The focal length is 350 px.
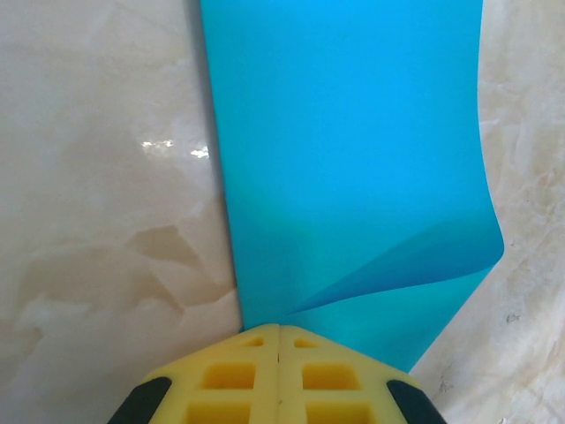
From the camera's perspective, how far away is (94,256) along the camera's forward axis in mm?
69

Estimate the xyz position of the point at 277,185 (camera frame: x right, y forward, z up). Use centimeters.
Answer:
(0.0, 8.5, 0.7)

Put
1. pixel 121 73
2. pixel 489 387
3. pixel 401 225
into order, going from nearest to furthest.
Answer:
1. pixel 121 73
2. pixel 401 225
3. pixel 489 387

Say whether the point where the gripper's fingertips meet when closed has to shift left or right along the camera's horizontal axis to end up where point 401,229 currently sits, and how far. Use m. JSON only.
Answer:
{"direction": "right", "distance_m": 0.039}

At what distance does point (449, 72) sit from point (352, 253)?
0.064 m

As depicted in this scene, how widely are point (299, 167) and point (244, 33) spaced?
3.3 cm

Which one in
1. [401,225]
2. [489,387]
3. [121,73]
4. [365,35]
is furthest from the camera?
[489,387]

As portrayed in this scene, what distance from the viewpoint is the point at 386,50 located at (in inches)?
3.65

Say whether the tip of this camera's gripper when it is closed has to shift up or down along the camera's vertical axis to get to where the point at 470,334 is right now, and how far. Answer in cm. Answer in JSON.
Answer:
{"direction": "down", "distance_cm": 1.9}

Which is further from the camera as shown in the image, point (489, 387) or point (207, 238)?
point (489, 387)

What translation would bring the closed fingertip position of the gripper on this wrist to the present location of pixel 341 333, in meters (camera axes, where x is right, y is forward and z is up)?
(0.019, 0.013, -0.002)

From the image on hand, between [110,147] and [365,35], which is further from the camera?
[365,35]

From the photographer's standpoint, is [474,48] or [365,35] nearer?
[365,35]

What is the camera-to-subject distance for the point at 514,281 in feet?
0.538

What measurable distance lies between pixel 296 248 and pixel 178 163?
0.122 feet

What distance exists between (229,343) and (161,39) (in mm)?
65

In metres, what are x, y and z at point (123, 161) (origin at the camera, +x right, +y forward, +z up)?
(-0.030, 0.068, 0.010)

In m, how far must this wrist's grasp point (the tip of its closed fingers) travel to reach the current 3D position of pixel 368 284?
0.034

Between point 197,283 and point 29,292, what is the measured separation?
0.106 ft

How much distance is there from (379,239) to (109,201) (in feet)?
0.249

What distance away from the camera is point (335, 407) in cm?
5.7

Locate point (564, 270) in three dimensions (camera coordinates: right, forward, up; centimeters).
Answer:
(16.3, 19.5, -3.2)

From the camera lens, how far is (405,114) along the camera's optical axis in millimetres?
101

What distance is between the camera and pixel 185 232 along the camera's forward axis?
7.7 centimetres

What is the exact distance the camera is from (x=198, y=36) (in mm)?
69

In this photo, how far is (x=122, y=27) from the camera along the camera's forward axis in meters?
0.062

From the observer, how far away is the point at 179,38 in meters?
0.068
